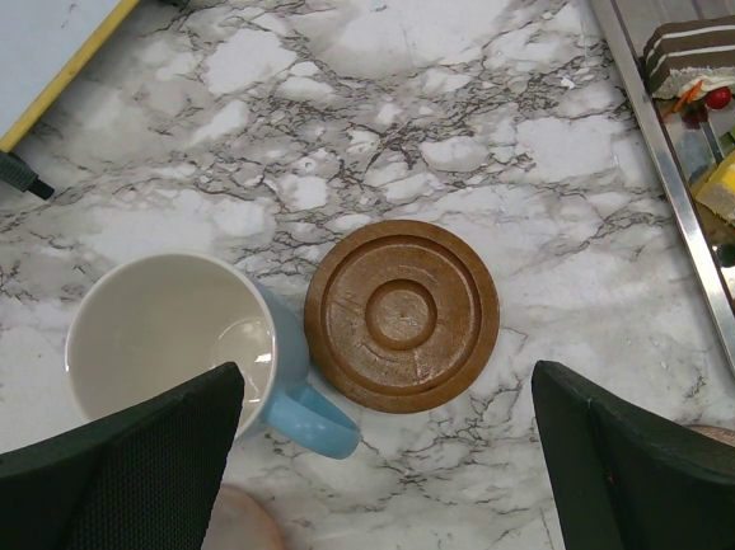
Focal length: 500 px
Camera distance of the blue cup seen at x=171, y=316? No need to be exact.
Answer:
It's roughly 9 inches from the lens.
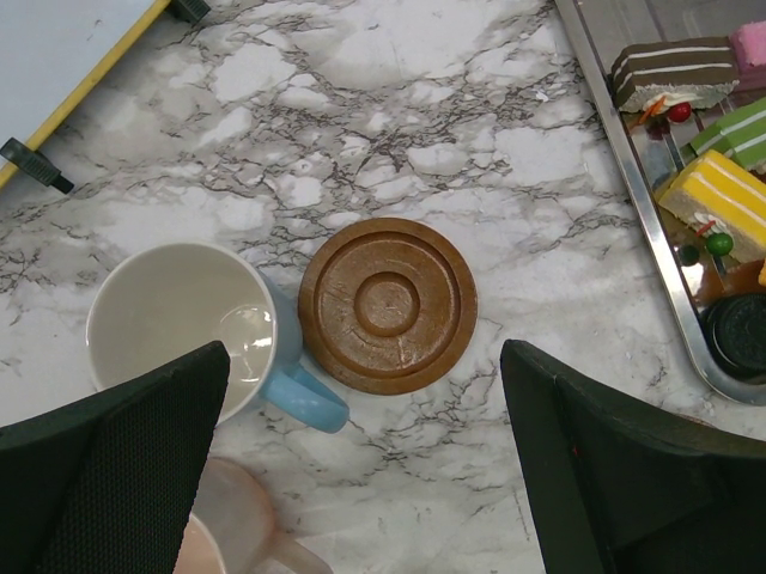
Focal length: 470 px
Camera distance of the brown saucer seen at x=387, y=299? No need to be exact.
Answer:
It's roughly 11 inches from the lens.
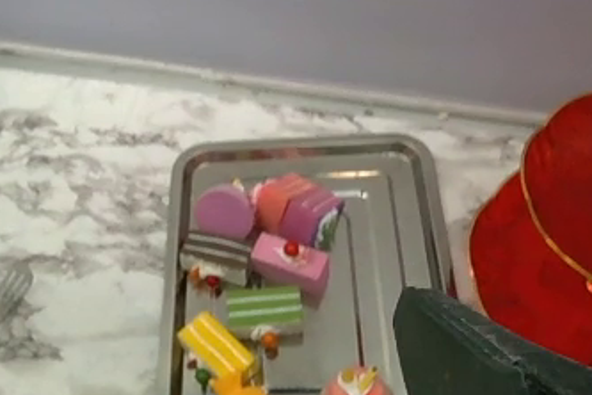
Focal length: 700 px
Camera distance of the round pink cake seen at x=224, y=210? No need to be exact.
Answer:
It's roughly 25 inches from the lens.
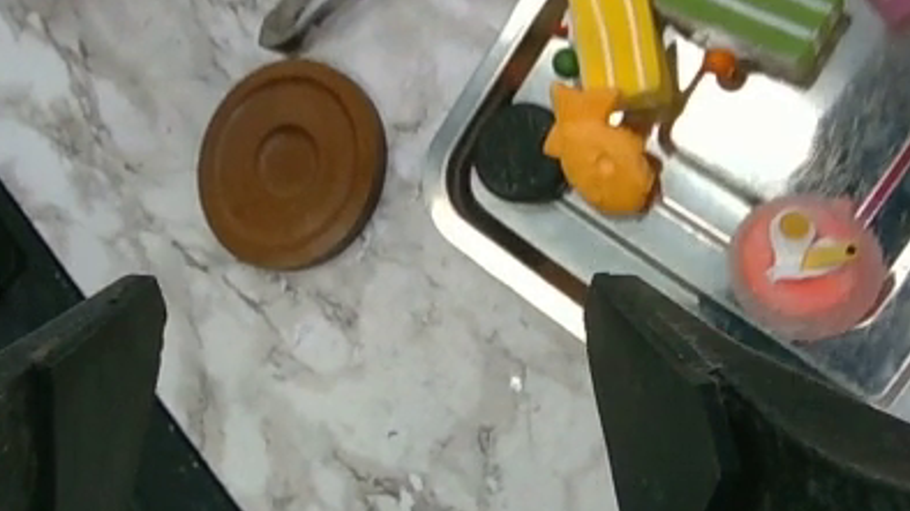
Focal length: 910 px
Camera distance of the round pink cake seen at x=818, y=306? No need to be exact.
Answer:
It's roughly 13 inches from the lens.
